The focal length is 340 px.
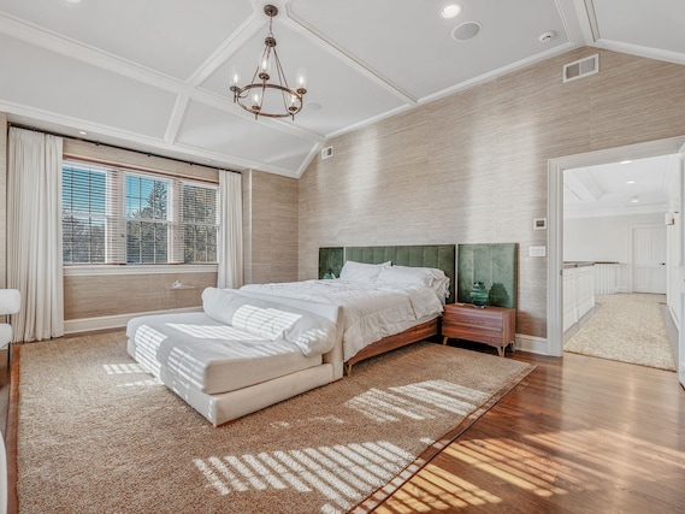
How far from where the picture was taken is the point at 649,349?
12.7 feet

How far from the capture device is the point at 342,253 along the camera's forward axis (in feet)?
19.3

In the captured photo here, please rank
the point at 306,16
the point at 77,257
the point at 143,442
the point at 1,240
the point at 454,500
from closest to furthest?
the point at 454,500 → the point at 143,442 → the point at 306,16 → the point at 1,240 → the point at 77,257

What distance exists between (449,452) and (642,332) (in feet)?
14.8

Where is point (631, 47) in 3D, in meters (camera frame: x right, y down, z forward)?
(2.75, -2.00, 3.23)

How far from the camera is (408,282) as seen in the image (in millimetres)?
4265

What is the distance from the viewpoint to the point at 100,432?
2.04m

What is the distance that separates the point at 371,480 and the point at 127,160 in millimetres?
5407

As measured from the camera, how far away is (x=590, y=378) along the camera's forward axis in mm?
3043

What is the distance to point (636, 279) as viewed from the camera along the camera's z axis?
1017 cm

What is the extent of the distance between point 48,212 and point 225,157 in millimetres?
2532

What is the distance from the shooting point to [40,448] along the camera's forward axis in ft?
6.12

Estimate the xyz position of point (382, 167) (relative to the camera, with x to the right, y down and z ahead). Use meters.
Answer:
(0.64, -1.44, 5.41)

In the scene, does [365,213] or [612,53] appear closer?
[612,53]

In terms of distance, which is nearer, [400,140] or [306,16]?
[306,16]

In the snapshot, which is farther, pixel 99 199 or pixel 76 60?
pixel 99 199

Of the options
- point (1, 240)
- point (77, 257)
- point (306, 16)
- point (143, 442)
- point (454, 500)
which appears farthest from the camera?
point (77, 257)

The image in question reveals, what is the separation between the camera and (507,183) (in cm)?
409

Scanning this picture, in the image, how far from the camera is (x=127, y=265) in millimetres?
5037

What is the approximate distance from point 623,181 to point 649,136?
5332 millimetres

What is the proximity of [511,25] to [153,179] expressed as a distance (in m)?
5.22

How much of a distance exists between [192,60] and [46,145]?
2.31 m

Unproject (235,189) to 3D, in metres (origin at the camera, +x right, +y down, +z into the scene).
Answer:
(-1.99, -1.25, 6.19)
